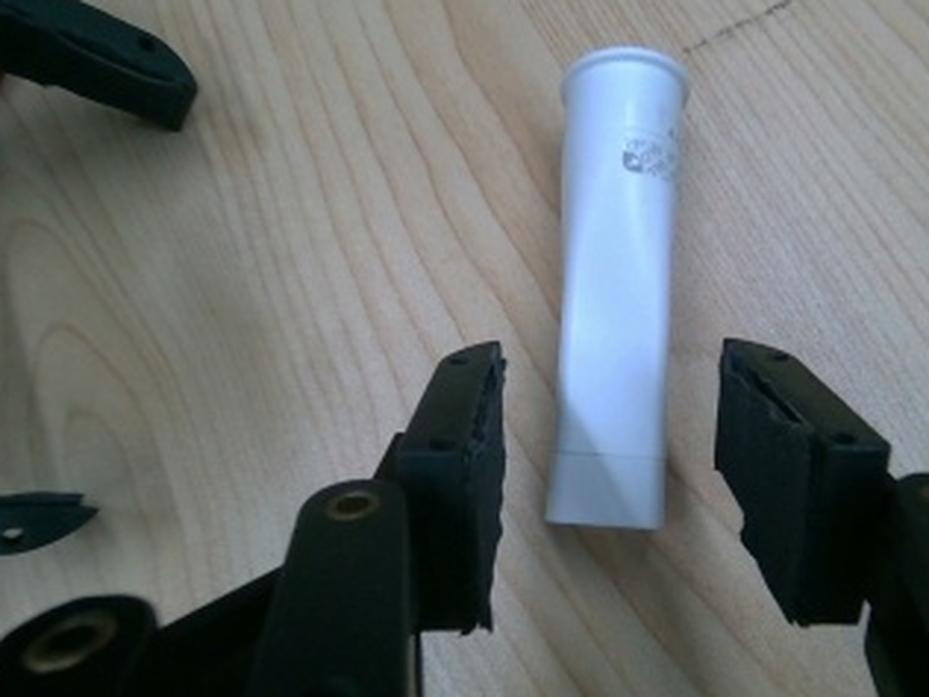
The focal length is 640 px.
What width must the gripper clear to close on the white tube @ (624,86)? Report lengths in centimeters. ~1.8 centimeters
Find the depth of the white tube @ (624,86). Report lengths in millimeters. ~119 millimeters
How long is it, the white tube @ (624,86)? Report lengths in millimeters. ~87 millimeters
